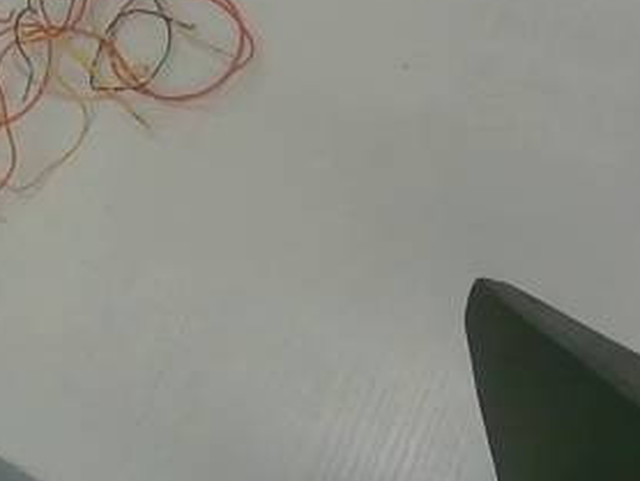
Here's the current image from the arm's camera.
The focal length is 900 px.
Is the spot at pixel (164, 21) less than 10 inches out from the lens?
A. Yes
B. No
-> B
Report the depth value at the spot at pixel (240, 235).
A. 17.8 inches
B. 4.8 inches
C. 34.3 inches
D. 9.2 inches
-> A
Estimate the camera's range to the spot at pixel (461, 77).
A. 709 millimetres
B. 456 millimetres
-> B
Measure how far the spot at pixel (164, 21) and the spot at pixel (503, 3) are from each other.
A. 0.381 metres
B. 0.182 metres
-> B
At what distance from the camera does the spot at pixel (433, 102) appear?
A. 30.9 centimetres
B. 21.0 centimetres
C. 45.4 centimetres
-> C
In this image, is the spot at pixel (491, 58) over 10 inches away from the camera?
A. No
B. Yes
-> B
